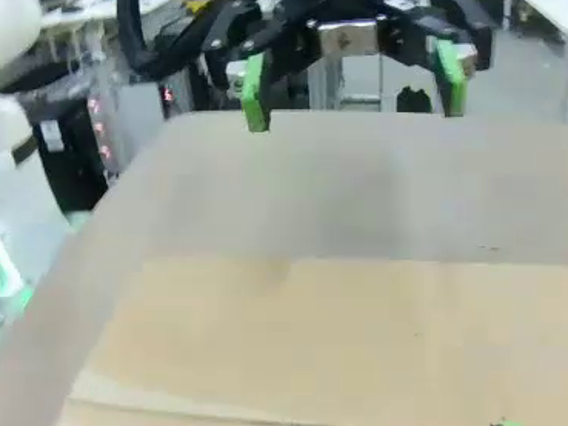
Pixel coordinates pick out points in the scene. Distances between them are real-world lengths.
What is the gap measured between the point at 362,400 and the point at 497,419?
59mm

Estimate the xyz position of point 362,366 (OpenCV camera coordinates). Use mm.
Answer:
(36, 70, 249)

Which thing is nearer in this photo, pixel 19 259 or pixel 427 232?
pixel 427 232

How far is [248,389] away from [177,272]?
106 millimetres

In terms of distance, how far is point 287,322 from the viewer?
286 millimetres

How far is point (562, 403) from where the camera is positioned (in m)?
0.210

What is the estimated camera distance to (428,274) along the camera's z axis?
0.299 m

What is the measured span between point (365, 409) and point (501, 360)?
0.223 ft

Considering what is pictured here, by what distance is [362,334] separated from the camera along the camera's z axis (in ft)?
0.880

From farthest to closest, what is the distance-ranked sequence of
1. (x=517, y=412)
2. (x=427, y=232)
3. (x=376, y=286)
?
(x=427, y=232)
(x=376, y=286)
(x=517, y=412)

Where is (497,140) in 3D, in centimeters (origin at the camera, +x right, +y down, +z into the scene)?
(26.1, -9.4, 65.5)

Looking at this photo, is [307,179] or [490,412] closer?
[490,412]

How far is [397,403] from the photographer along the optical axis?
0.226 meters

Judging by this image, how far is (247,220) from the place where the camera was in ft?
1.942

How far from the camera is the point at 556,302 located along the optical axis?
265mm

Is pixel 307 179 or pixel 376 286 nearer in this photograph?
pixel 376 286

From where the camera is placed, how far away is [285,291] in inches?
12.12

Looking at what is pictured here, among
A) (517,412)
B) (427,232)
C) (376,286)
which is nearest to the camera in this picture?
(517,412)

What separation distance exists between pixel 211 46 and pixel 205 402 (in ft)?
0.578

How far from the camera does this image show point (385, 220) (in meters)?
0.541

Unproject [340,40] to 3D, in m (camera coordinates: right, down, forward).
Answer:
(0.029, -0.090, 0.283)

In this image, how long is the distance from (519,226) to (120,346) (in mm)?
374

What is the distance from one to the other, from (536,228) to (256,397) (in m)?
0.351
